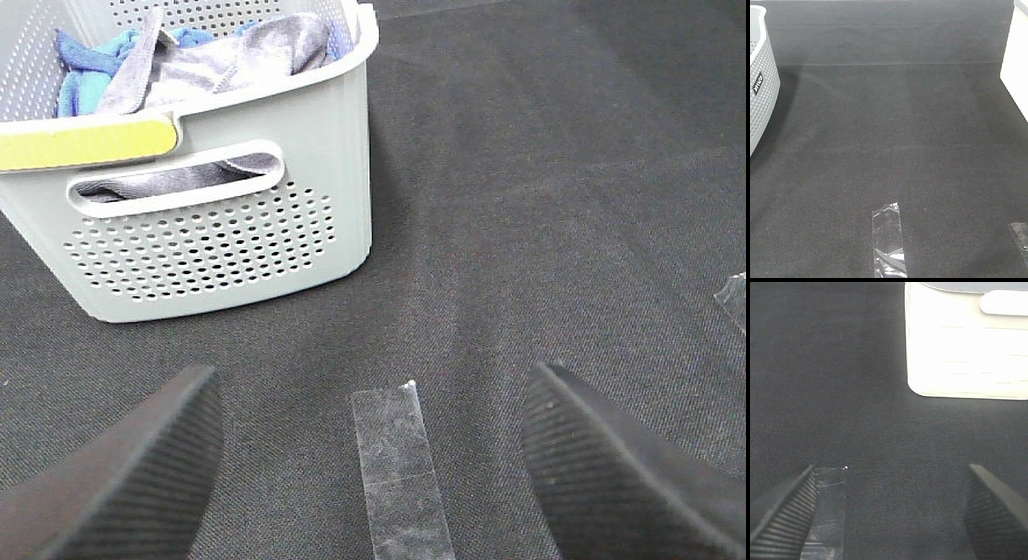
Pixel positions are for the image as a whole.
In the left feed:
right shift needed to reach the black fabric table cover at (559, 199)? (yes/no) yes
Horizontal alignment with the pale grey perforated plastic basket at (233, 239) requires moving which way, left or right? left
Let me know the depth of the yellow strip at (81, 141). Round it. 11 inches
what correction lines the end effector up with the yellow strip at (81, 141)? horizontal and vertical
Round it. 5 inches left and 1 inch up
